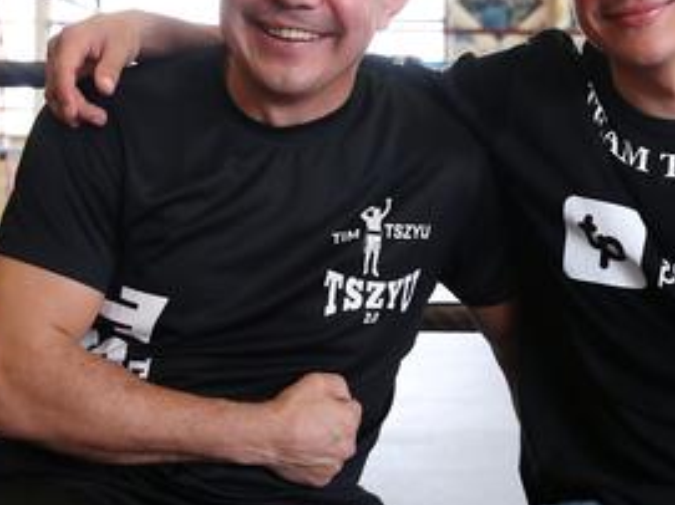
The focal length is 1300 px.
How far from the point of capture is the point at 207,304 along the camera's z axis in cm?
125

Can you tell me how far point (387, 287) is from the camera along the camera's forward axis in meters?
1.27

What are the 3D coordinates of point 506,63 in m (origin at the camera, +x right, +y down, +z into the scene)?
(0.17, -0.20, 1.33)

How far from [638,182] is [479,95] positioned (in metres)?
0.21

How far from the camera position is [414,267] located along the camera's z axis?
129 cm

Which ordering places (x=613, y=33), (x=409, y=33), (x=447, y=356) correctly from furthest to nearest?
1. (x=409, y=33)
2. (x=447, y=356)
3. (x=613, y=33)

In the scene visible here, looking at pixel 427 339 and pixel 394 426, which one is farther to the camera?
pixel 427 339

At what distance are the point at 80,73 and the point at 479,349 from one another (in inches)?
107

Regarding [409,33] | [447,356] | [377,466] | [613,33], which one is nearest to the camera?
[613,33]

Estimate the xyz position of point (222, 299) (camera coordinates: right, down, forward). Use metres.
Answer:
(-0.11, 0.04, 1.25)

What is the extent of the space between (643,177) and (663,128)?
51 mm

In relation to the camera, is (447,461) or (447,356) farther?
(447,356)

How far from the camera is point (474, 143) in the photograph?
1301 millimetres

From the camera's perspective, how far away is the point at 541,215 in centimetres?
125

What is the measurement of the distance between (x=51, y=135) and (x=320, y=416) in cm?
36

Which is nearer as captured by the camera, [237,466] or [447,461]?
[237,466]

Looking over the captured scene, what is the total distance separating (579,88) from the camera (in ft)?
4.16

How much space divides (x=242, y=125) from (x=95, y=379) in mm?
279

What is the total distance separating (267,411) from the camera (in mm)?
1185

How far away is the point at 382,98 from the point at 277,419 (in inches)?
13.5

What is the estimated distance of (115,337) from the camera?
1267 mm

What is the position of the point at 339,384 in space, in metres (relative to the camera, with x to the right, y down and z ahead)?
(0.00, 0.12, 1.23)

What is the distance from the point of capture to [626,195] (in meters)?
1.21
